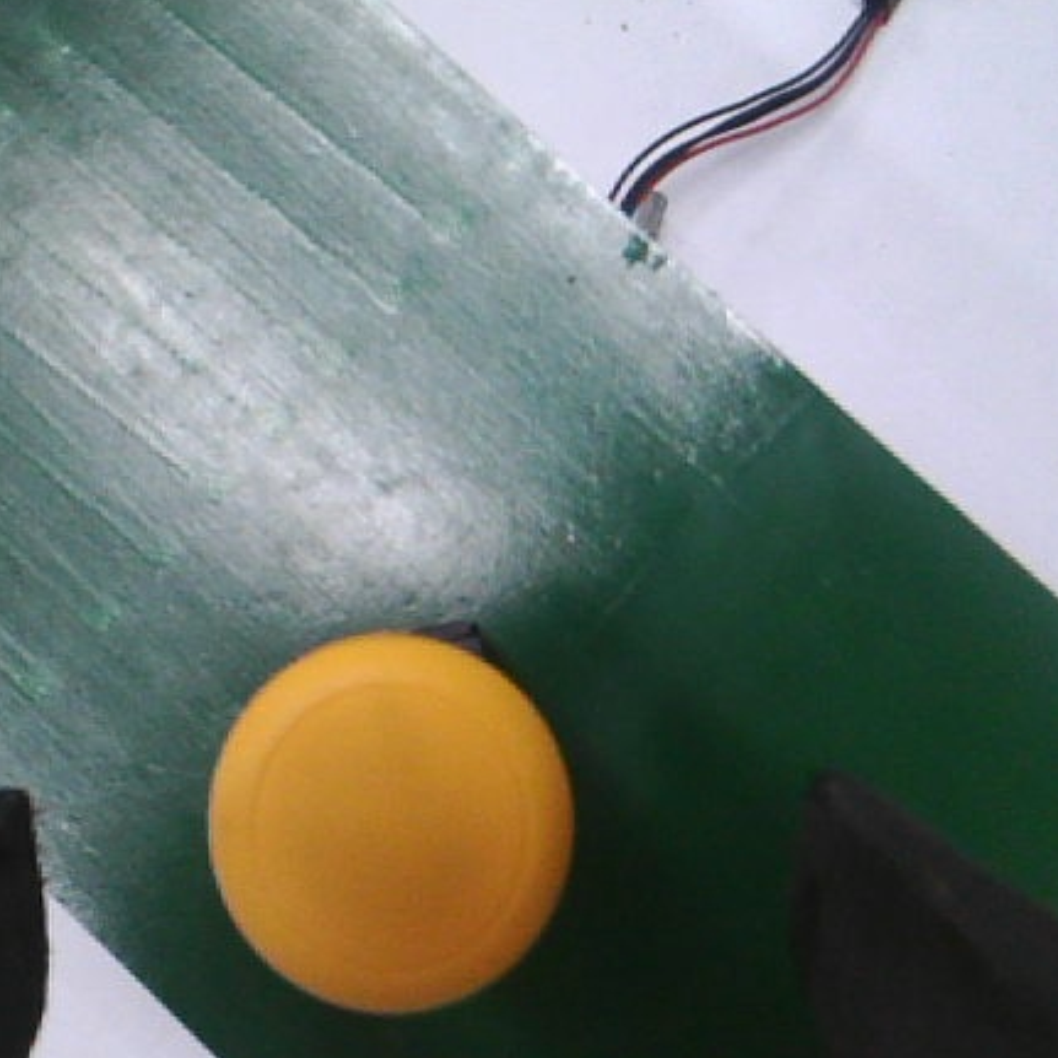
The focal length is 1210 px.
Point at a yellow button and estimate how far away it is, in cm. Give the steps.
Position in the image: (391, 818)
Edge pixels: (390, 634), (390, 1012)
Span in the image = 1012 - 634 = 378 px
True span ≈ 3.7 cm
Depth = focal length · true span / span in the image = 1210 · 3.7 / 378 = 11.8 cm
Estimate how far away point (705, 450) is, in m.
0.199
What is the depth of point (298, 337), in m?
0.202
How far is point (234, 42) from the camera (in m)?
0.205
